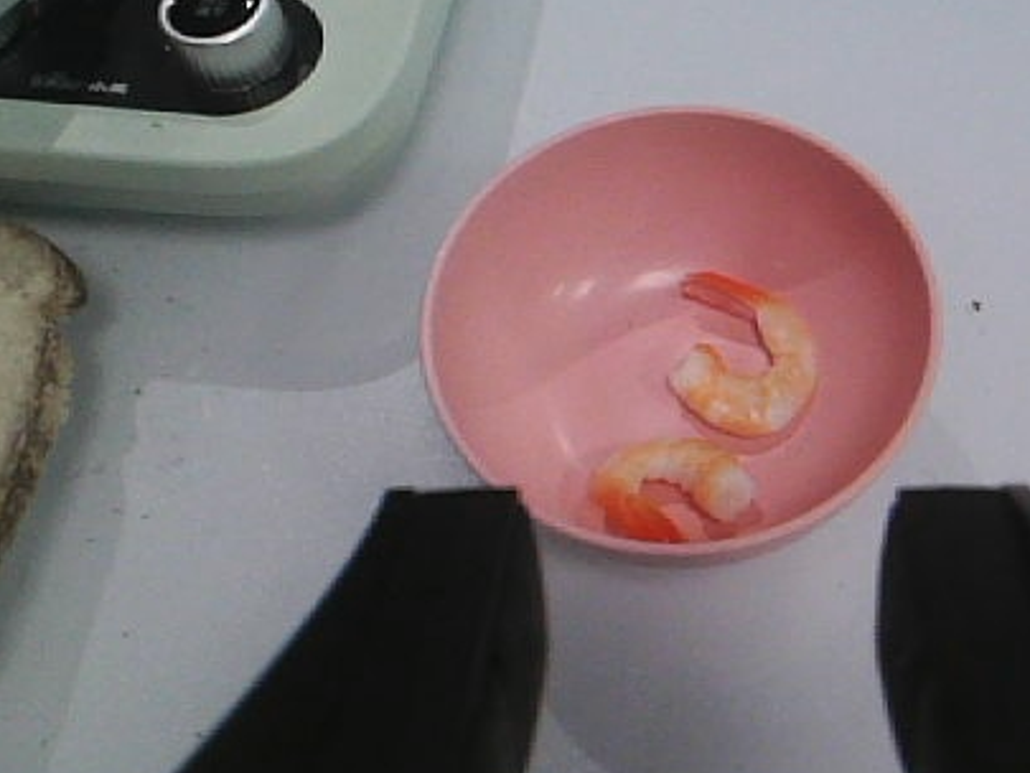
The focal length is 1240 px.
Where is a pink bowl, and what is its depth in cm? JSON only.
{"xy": [563, 324], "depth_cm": 36.4}
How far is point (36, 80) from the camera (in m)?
0.375
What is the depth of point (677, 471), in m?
0.332
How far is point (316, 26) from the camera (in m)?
0.386
